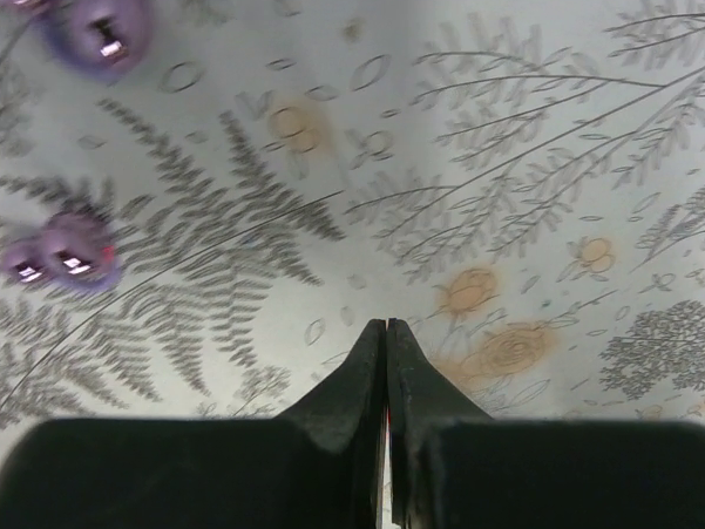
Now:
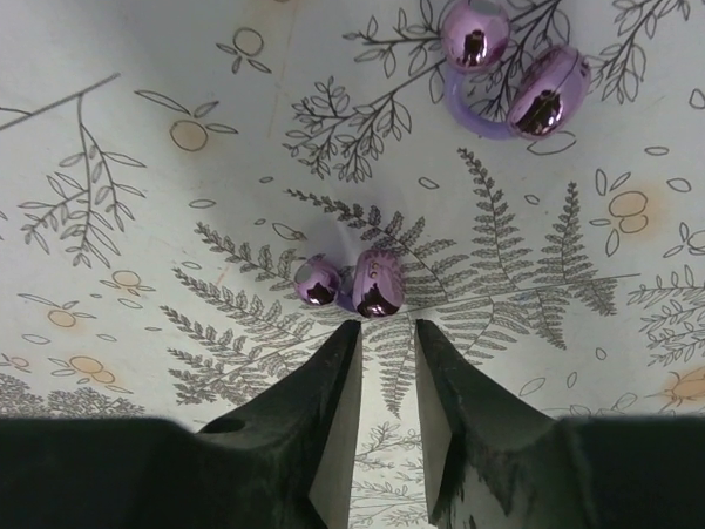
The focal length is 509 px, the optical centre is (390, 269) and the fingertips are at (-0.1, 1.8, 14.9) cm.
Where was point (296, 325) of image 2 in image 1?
[52, 318]
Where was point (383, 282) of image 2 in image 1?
[74, 241]
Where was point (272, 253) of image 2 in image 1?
out of view
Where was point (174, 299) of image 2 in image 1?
out of view
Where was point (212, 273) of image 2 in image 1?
out of view
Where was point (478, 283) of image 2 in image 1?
[197, 234]
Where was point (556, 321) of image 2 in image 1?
[295, 258]
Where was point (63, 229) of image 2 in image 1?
out of view
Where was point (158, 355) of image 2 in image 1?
out of view
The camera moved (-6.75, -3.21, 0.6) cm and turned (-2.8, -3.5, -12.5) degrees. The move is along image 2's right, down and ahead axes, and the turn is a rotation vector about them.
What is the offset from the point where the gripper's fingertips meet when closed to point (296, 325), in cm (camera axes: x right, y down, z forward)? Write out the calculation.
Match in image 1: (52, 318)
Lens distortion: small
Without the rotation = (52, 318) rotated by (2.8, 3.5, 12.5) degrees = (95, 224)
Disparity in x = 95 - 296 = -201 px
Pixels from centre = 95 - 390 = -295 px
Depth = (focal length * move right - pixels from centre * move ahead) / disparity = (509 * (-6.75) - (-295) * 0.6) / (-201) = (-3435.75 - (-177)) / (-201) = -3258.75 / (-201) = 16.2 cm
Right of the camera = (x - centre x) * depth / focal length = (296 - 390) * 16.2 / 509 = -3.0 cm
Down from the camera = (y - centre y) * depth / focal length = (325 - 269) * 16.2 / 509 = 1.8 cm
From the fingertips = (right, down, depth) - fingertips = (-3.0, 1.8, 16.2) - (-0.1, 1.8, 14.9) = (-2.9, 0.0, 1.3) cm
Would closing now pinch that exact spot? maybe
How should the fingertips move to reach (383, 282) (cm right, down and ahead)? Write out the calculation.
Match in image 1: (74, 241)
Lens distortion: small
Without the rotation = (74, 241) rotated by (2.8, 3.5, 12.5) degrees = (129, 155)
Disparity in x = 129 - 383 = -254 px
Pixels from centre = 129 - 390 = -261 px
Depth = (focal length * move right - pixels from centre * move ahead) / disparity = (509 * (-6.75) - (-261) * 0.6) / (-254) = (-3435.75 - (-156.6)) / (-254) = -3279.15 / (-254) = 12.9 cm
Right of the camera = (x - centre x) * depth / focal length = (383 - 390) * 12.9 / 509 = -0.2 cm
Down from the camera = (y - centre y) * depth / focal length = (282 - 269) * 12.9 / 509 = 0.3 cm
From the fingertips = (right, down, depth) - fingertips = (-0.2, 0.3, 12.9) - (-0.1, 1.8, 14.9) = (-0.1, -1.5, -2.0) cm
Would closing now pinch that exact spot? no
